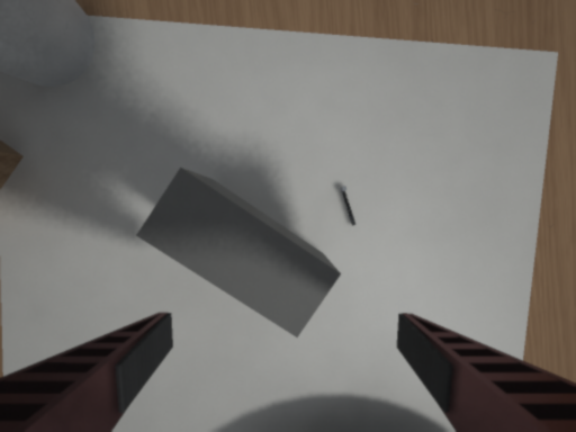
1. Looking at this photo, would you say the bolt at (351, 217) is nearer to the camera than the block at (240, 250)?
no
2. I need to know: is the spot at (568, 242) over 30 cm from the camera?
no
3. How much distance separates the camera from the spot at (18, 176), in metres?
0.122 m
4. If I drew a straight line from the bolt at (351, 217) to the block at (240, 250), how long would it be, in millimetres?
72 mm
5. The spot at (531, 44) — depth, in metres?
0.129 m
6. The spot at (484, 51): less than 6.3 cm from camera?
no
